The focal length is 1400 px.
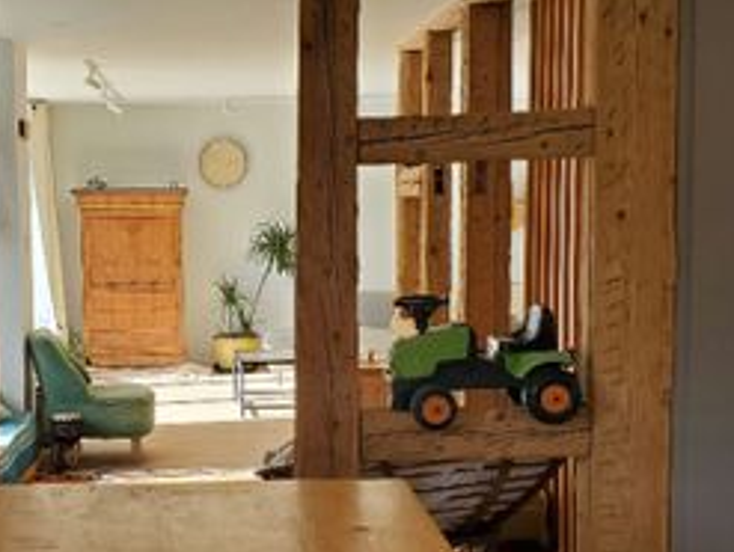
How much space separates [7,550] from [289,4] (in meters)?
4.53

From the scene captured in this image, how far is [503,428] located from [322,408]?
0.57 meters

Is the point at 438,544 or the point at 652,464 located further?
the point at 652,464

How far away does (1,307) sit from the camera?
768 centimetres

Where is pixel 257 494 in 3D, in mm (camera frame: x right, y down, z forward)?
(-220, 437, 2775)

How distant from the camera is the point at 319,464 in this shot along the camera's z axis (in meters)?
4.20

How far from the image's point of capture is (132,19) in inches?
271

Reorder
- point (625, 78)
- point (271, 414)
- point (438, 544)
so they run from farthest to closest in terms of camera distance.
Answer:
point (271, 414) > point (625, 78) > point (438, 544)

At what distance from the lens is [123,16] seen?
6772 mm

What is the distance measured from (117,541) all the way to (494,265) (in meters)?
4.45

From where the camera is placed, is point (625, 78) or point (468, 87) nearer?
point (625, 78)

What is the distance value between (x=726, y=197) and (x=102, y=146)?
29.3 feet

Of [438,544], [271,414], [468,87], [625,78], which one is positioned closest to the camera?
[438,544]

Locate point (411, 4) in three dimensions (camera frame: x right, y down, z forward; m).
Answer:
(0.20, -1.25, 6.53)

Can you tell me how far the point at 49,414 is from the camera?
7849 millimetres

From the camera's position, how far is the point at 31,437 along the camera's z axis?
7.41 metres

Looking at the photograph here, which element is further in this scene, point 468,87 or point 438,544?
point 468,87

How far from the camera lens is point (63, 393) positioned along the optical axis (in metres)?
7.91

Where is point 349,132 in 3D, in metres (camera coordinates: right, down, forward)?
(-0.06, -0.42, 4.14)

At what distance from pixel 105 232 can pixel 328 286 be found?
8.41 meters

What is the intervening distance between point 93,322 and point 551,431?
8497 millimetres

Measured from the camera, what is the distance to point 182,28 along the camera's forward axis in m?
7.26

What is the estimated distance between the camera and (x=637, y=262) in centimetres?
430
